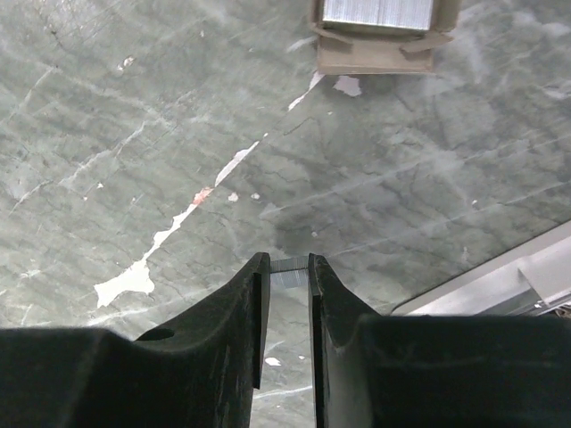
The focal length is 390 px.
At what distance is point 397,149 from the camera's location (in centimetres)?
13.8

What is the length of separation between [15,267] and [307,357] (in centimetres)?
14.3

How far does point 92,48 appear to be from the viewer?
5.05 inches

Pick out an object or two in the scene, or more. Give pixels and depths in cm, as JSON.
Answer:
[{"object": "white stapler", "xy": [536, 266], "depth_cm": 14.5}]

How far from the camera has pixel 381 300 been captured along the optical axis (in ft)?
0.577

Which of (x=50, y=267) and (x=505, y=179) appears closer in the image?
(x=505, y=179)

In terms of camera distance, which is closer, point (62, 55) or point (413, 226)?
point (62, 55)

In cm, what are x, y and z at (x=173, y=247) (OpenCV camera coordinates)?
(-4.7, 1.4, 16.7)

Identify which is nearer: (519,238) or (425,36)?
(425,36)

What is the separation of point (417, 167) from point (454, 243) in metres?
0.040

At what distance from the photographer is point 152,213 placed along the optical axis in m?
0.159

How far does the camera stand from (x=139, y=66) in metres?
0.130

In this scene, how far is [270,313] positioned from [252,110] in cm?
9.6

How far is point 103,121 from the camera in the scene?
0.462ft

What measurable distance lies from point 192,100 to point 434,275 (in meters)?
0.122

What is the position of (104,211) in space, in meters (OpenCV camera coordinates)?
(-0.073, -0.001, 0.160)

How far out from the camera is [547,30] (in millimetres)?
115

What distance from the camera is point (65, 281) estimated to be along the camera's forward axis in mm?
181
